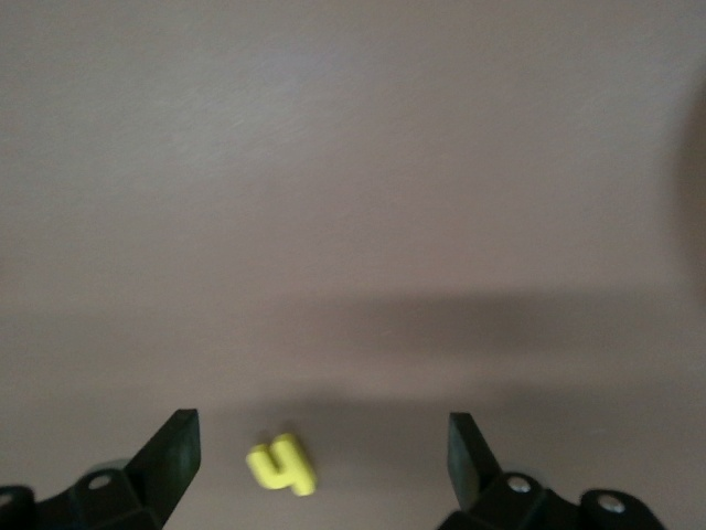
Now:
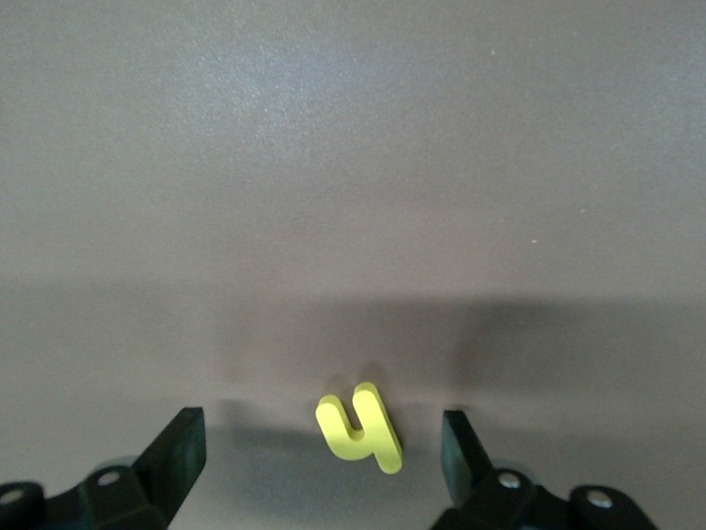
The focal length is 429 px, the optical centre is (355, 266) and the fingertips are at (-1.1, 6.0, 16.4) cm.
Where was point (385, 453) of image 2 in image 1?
[299, 481]
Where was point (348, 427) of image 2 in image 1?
[271, 466]
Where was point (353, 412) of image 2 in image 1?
[276, 456]
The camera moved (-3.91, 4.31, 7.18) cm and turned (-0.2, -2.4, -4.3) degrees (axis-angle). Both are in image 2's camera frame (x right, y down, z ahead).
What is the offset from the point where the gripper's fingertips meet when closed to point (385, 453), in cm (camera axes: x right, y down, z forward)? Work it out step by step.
Same point in image 1: (299, 481)
Lens distortion: small
With the camera's turn undone = (299, 481) rotated by (0.2, 2.4, 4.3) degrees = (301, 474)
Shift in x = 301 − 385 = -84 px
Pixels from centre = 301 − 355 = -54 px
Depth = (focal length × move right − pixels from centre × move ahead) / shift = (429 × (-3.91) − (-54) × 7.18) / (-84) = (-1677.39 − (-387.72)) / (-84) = -1289.67 / (-84) = 15.4 cm
Right of the camera = (x − centre x) × depth / focal length = (385 − 355) × 15.4 / 429 = 1.1 cm
Down from the camera = (y − centre y) × depth / focal length = (453 − 266) × 15.4 / 429 = 6.7 cm
Offset = (right, down, depth) − fingertips = (1.1, 6.7, 15.4) − (-1.1, 6.0, 16.4) = (2.2, 0.7, -1.0) cm
Between the fingers? maybe
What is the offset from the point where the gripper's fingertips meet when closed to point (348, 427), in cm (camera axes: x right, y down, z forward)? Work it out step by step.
Same point in image 1: (271, 466)
Lens distortion: small
With the camera's turn undone = (271, 466) rotated by (0.2, 2.4, 4.3) degrees = (275, 456)
Shift in x = 275 − 348 = -73 px
Pixels from centre = 275 − 355 = -80 px
Depth = (focal length × move right − pixels from centre × move ahead) / shift = (429 × (-3.91) − (-80) × 7.18) / (-73) = (-1677.39 − (-574.4)) / (-73) = -1102.99 / (-73) = 15.1 cm
Right of the camera = (x − centre x) × depth / focal length = (348 − 355) × 15.1 / 429 = -0.2 cm
Down from the camera = (y − centre y) × depth / focal length = (427 − 266) × 15.1 / 429 = 5.7 cm
Offset = (right, down, depth) − fingertips = (-0.2, 5.7, 15.1) − (-1.1, 6.0, 16.4) = (0.9, -0.3, -1.3) cm
Between the fingers? yes
